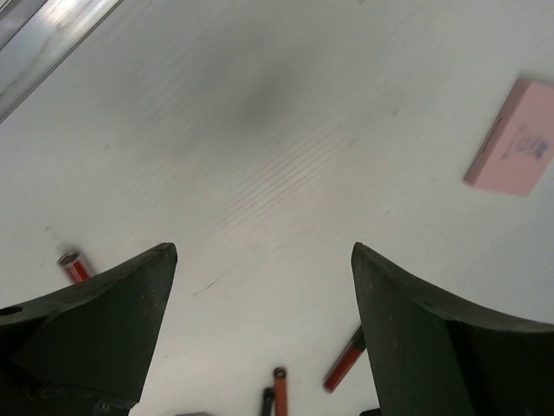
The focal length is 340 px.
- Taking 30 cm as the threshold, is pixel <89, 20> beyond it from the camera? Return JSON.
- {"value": false}
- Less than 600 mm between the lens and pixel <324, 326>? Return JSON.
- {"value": true}
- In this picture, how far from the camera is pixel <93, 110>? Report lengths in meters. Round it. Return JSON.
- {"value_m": 0.17}
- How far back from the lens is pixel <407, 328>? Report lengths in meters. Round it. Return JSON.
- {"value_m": 0.09}
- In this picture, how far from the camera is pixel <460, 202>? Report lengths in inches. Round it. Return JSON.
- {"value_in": 10}
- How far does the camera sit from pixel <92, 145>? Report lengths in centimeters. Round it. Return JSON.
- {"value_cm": 18}
